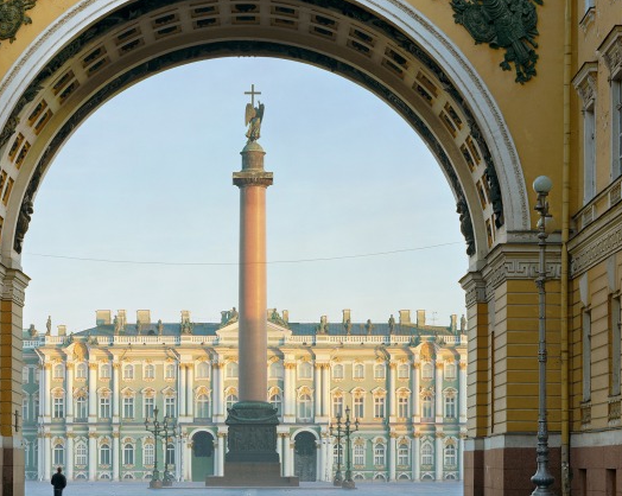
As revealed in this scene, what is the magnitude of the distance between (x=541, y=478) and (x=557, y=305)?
412 inches

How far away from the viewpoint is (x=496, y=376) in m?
44.8

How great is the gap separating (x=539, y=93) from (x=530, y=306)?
17.7 feet

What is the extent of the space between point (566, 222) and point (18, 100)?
14.0 metres

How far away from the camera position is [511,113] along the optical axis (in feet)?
142

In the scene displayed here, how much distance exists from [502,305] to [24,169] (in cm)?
1399

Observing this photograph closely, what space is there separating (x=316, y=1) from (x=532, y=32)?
567 cm

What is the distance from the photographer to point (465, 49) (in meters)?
43.5

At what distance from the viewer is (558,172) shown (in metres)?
43.1

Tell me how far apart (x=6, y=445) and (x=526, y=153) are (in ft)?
52.9

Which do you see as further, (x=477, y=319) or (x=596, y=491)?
(x=477, y=319)

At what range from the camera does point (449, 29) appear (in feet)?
143

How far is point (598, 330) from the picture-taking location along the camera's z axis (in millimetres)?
39097

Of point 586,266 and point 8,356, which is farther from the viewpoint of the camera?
point 8,356

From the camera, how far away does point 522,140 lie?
43270 millimetres

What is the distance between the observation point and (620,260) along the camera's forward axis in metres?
36.6

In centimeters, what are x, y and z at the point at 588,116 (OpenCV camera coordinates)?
(680, -322, 4230)

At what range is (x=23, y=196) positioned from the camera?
48.2m

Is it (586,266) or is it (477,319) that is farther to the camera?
(477,319)

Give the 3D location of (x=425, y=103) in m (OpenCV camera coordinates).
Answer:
(3.17, -4.00, 47.59)

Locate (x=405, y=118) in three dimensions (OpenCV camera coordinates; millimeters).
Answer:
(2742, -3778, 49898)
